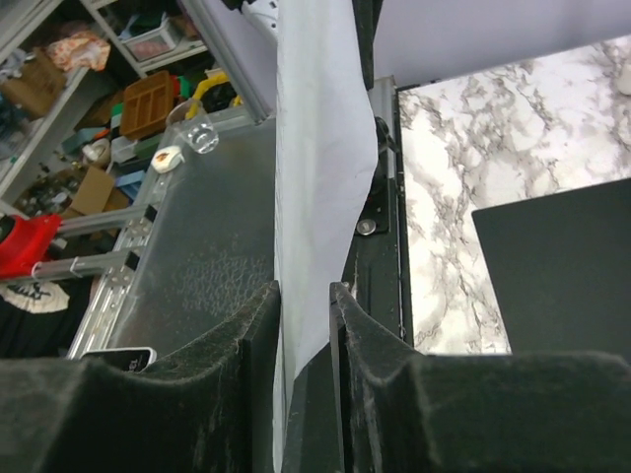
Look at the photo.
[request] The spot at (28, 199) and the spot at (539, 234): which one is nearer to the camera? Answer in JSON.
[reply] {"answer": "spot at (539, 234)"}
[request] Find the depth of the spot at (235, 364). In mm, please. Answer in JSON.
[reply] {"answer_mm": 77}
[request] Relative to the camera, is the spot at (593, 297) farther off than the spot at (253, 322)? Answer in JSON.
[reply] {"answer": true}
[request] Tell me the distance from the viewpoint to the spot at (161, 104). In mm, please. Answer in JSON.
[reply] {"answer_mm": 2089}
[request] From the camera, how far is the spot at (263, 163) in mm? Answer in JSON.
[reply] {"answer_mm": 791}
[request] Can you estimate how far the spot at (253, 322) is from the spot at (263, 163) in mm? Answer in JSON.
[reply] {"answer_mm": 720}
